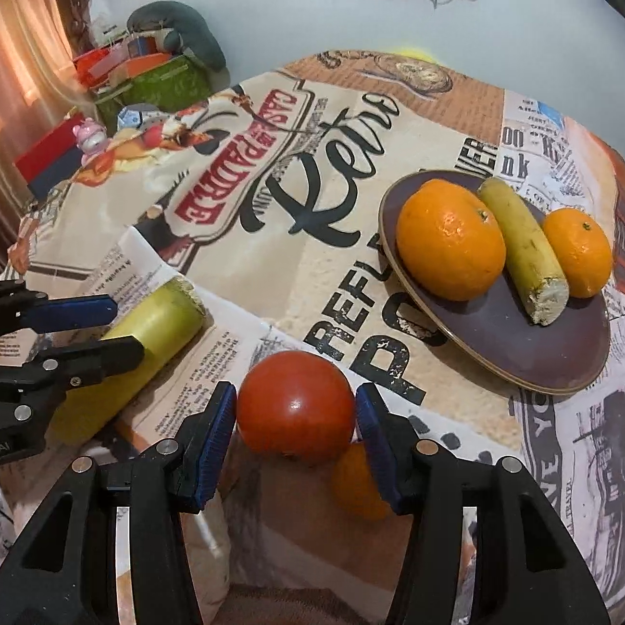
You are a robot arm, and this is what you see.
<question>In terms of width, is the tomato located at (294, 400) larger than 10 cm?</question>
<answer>nope</answer>
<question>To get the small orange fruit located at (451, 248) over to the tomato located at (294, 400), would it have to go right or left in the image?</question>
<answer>left</answer>
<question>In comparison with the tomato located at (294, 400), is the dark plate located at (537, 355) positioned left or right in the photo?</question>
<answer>right</answer>
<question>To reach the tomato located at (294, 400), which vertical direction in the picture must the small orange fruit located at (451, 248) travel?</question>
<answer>down</answer>
